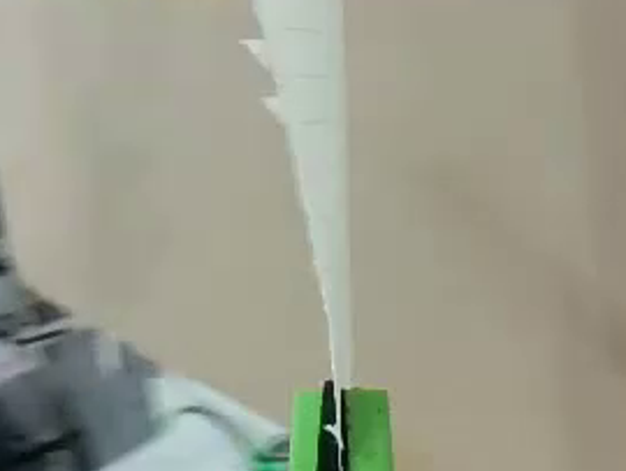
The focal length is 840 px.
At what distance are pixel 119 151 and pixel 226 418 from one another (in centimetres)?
39.4

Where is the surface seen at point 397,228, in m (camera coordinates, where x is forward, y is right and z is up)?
(0.472, 0.047, 0.004)

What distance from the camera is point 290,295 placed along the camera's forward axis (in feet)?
1.847

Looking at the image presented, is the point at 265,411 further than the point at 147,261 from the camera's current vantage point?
No

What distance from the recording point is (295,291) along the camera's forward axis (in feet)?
1.831

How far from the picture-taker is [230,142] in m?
0.563

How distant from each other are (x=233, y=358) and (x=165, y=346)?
0.320 feet

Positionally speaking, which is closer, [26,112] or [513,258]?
[513,258]

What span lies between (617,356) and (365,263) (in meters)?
0.167

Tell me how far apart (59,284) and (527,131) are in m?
0.594

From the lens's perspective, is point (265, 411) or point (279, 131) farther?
point (265, 411)

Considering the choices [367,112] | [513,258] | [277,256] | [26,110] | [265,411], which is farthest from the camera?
[26,110]

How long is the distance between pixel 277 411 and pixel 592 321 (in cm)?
29.1

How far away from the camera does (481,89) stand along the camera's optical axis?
1.318 feet

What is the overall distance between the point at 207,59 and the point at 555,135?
265 millimetres

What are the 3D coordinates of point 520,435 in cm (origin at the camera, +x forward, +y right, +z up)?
(44.9, 11.4, -11.1)

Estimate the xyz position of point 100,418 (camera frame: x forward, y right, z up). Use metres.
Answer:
(3.159, -0.828, -0.712)

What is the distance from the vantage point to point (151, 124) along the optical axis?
2.064 feet

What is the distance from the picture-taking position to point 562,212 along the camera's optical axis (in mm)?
388

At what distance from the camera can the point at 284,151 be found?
1.727ft

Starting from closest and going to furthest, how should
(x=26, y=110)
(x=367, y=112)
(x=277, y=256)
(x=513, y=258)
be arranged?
(x=513, y=258), (x=367, y=112), (x=277, y=256), (x=26, y=110)

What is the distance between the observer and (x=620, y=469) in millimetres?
405

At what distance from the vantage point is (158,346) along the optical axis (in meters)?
0.723
